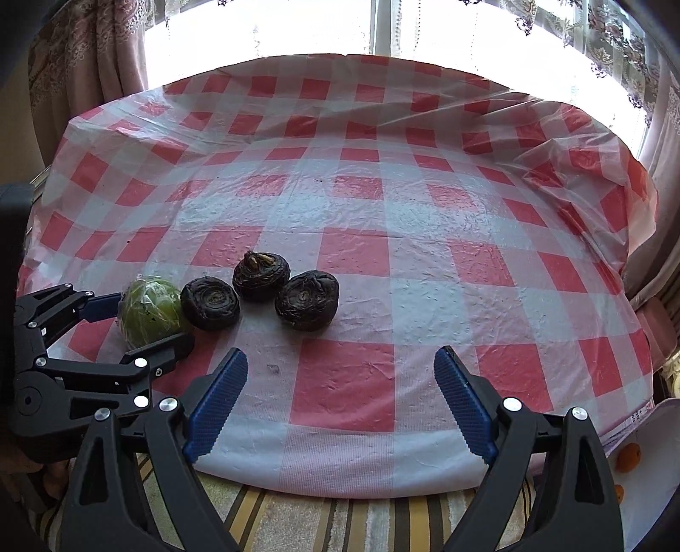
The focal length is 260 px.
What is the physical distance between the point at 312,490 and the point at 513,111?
588 millimetres

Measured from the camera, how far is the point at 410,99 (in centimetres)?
41.7

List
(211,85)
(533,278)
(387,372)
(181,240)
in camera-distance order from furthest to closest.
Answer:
(211,85) → (181,240) → (533,278) → (387,372)

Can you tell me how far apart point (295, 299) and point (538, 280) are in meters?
0.217

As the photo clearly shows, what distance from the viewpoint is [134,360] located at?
0.101 m

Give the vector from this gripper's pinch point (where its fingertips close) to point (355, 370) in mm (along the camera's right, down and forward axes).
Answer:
(7, 16, 17)

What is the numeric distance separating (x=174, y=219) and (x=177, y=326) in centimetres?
17.0

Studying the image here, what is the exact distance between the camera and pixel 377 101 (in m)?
0.421

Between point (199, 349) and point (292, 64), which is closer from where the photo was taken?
point (199, 349)

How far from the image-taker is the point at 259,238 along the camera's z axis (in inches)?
8.84

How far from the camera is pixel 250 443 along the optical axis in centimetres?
11.5

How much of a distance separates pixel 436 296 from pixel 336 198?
15.2cm

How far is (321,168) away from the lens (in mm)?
323

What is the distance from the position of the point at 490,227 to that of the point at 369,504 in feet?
0.896

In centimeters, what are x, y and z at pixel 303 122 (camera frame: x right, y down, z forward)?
(-7.2, -29.9, 42.3)

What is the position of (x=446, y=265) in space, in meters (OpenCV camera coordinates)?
(0.087, -0.013, 0.206)

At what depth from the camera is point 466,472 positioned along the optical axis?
102mm

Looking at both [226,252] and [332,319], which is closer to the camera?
[332,319]

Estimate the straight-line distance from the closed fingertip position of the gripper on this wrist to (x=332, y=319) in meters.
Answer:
0.029

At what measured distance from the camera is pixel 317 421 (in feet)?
0.414

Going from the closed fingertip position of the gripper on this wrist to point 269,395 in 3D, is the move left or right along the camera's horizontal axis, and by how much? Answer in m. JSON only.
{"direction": "left", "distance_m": 0.042}

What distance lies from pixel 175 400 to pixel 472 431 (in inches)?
3.89

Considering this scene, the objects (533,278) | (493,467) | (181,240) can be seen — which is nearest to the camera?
(493,467)

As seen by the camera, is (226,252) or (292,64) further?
(292,64)

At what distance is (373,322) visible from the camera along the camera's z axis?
0.553 feet

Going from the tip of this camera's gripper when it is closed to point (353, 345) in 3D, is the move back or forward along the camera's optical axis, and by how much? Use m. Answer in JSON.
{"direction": "forward", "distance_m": 0.029}

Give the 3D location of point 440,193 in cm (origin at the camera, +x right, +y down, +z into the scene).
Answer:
(12.0, -10.6, 28.8)
